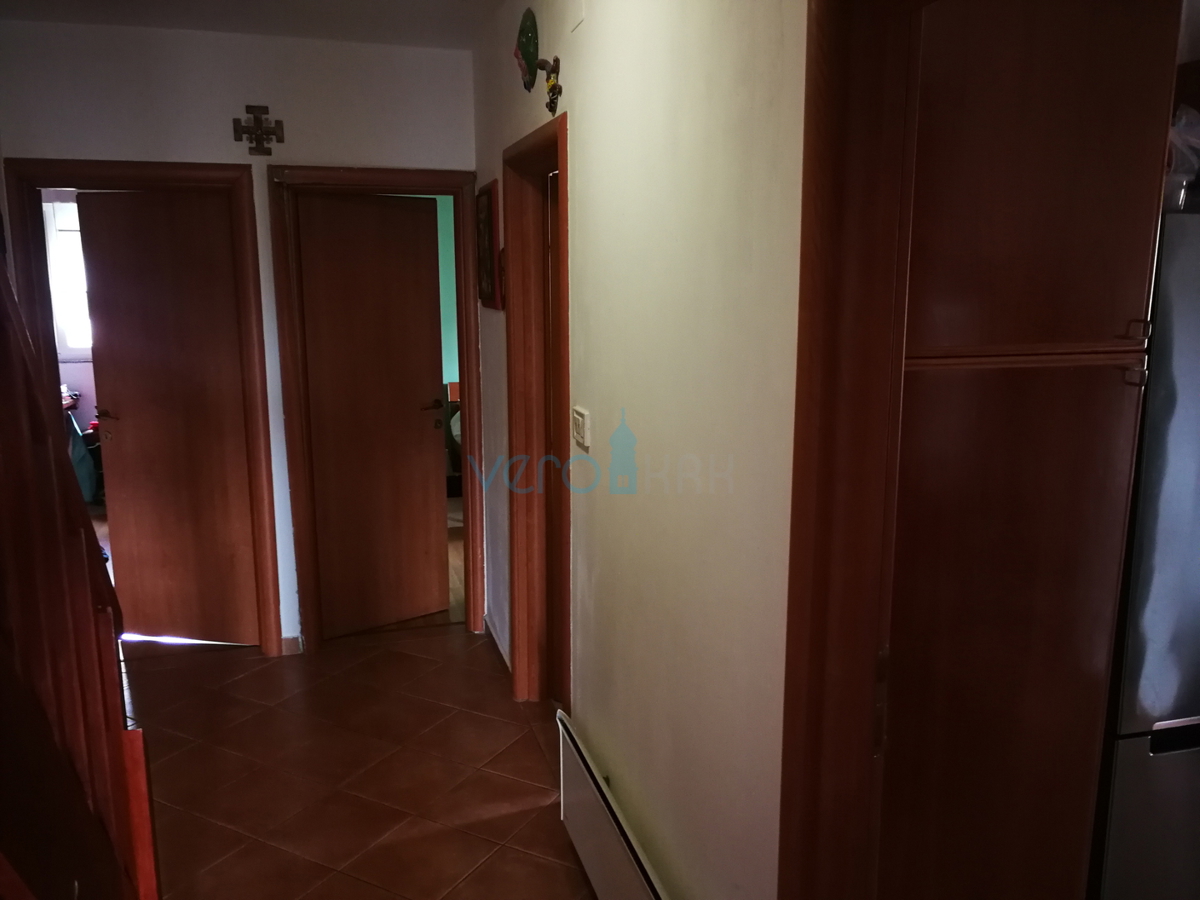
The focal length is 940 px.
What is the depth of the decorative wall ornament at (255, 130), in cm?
385.3
